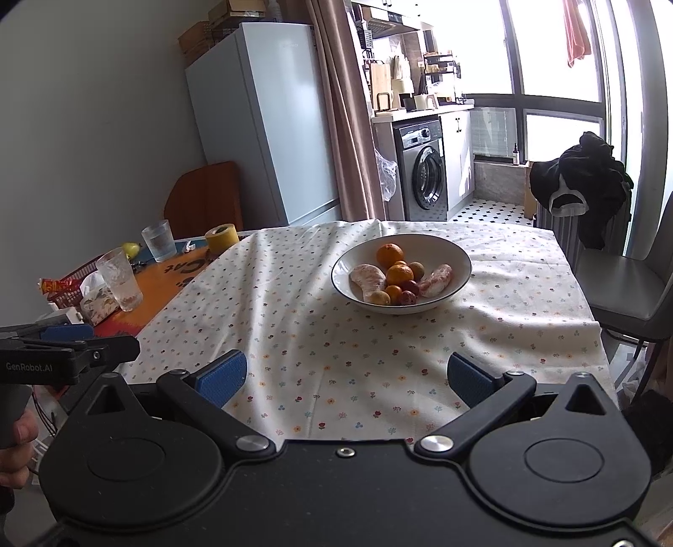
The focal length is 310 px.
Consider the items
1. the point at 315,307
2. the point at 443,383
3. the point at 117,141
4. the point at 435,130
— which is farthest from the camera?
the point at 435,130

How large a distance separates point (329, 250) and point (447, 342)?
1.029 feet

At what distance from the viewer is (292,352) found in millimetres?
390

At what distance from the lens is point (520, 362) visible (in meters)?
0.304

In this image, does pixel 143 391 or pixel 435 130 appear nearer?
pixel 143 391

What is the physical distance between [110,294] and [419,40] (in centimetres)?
304.6

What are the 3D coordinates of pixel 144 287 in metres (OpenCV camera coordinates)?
(-0.487, 0.023, 0.648)

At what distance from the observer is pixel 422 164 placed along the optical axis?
1888 millimetres

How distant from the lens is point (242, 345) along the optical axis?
412mm

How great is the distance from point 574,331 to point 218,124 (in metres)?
1.439

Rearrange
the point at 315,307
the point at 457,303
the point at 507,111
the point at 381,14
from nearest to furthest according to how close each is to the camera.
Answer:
the point at 457,303 < the point at 315,307 < the point at 381,14 < the point at 507,111

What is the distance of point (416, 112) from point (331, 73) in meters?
0.750

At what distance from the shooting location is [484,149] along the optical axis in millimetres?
2594

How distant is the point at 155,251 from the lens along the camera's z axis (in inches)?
29.90

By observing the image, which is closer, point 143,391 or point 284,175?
point 143,391

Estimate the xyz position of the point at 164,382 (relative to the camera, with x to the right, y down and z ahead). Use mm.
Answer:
(-54, 31, 79)

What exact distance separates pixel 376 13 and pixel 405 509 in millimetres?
2181

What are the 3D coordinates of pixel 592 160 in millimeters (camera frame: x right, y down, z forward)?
(932, -445, 852)

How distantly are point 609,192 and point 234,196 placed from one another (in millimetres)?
1480

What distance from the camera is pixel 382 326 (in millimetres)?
403

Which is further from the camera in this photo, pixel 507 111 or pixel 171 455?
pixel 507 111

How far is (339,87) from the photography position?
120.1 cm

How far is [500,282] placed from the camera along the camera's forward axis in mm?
432
